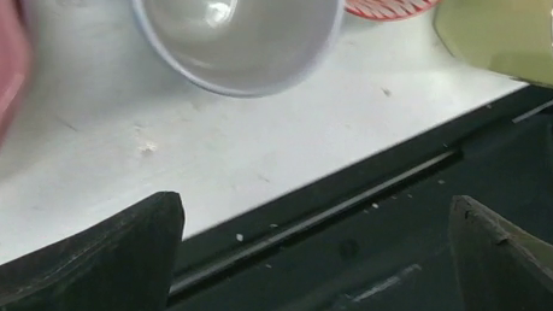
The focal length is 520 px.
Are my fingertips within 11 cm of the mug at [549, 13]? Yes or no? no
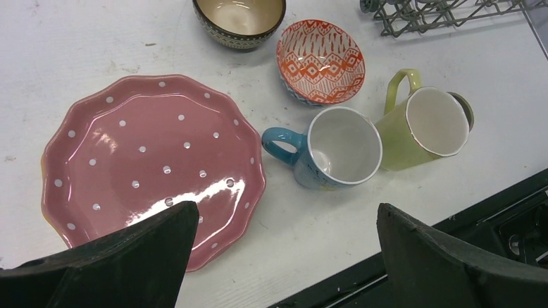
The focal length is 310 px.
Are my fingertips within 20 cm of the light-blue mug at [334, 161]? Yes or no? no
